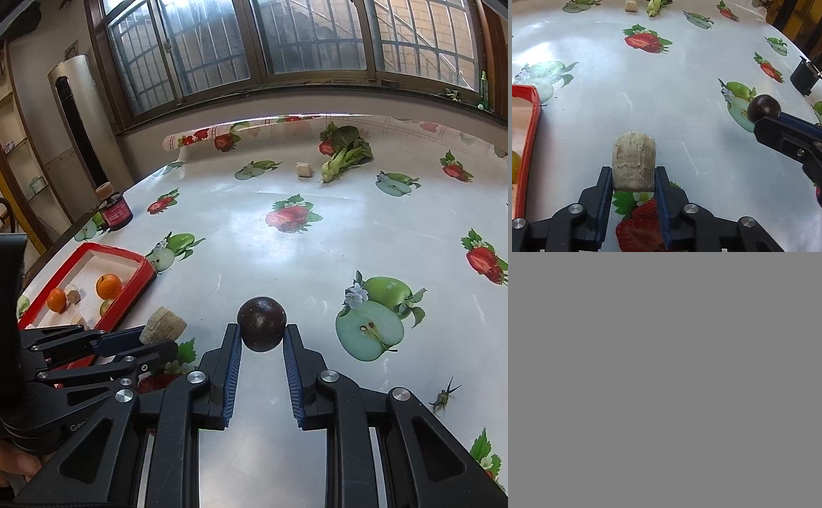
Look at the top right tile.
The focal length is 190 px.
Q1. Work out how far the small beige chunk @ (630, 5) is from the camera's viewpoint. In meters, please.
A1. 0.324 m

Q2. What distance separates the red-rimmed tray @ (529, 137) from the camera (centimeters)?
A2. 11.6 cm

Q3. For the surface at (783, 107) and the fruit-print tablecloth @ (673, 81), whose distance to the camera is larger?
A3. The surface at (783, 107)

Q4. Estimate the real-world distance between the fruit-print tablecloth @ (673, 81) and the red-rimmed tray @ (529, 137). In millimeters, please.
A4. 176 mm

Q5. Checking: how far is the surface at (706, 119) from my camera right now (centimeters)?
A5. 21.4 cm

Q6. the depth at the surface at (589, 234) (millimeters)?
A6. 65 mm

